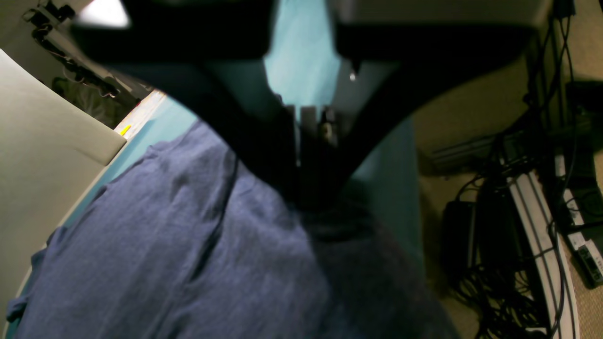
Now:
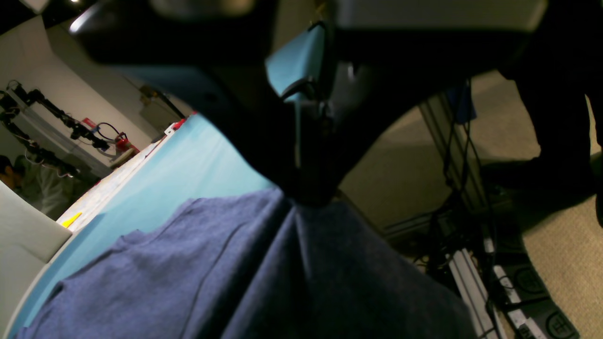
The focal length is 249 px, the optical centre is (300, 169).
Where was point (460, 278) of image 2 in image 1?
[521, 201]
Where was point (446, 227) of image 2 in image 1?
[512, 150]
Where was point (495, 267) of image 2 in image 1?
[565, 191]
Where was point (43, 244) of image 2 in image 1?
[100, 148]
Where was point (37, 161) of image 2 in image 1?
[78, 80]
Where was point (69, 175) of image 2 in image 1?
[111, 95]
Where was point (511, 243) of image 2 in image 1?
[583, 167]
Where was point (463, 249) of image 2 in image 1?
[531, 172]
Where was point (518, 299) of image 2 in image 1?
[581, 222]
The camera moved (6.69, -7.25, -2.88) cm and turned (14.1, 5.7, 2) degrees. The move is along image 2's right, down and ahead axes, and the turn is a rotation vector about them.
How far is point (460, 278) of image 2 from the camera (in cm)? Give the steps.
Match in image 1: (521, 201)
Lens distortion: small
With the camera's turn undone = (521, 201) rotated by (-14.1, -5.7, -2) degrees = (493, 254)
Disparity in x = 493 - 460 = 33 px
Pixels from centre = 493 - 300 = 193 px
Depth = (focal length × move right - pixels from centre × move ahead) / disparity = (249 × 6.69 - 193 × (-2.88)) / 33 = (1665.81 - (-555.84)) / 33 = 2221.65 / 33 = 67.3 cm
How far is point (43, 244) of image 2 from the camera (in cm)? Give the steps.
Match in image 1: (100, 148)
Lens distortion: small
With the camera's turn undone = (100, 148) rotated by (-14.1, -5.7, -2) degrees = (53, 219)
Disparity in y = 219 - 244 = -25 px
Pixels from centre = 219 - 169 = 50 px
Depth = (focal length × move down - pixels from centre × move ahead) / disparity = (249 × (-7.25) - 50 × (-2.88)) / (-25) = (-1805.25 - (-144)) / (-25) = -1661.25 / (-25) = 66.5 cm
